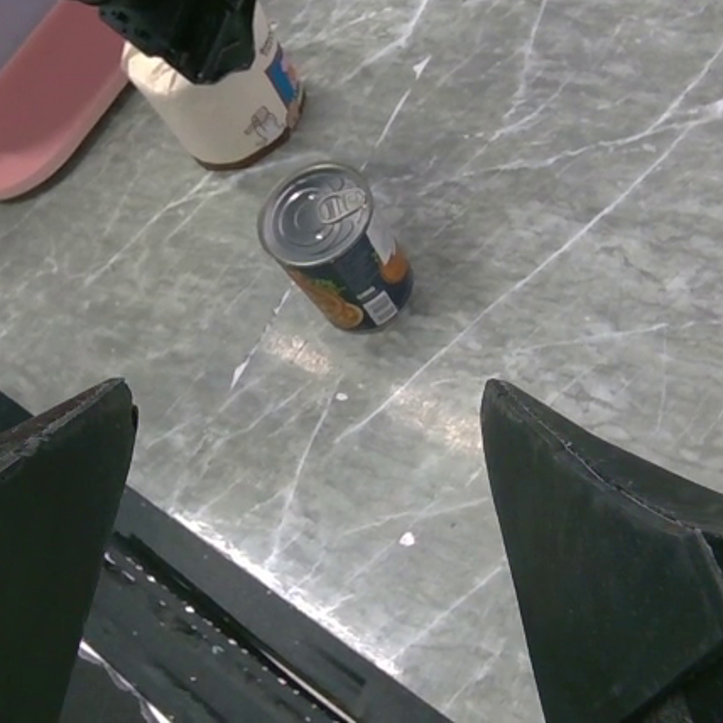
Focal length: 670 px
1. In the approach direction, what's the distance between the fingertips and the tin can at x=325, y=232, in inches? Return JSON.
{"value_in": 8.4}
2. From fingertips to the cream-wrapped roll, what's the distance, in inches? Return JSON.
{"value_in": 17.3}
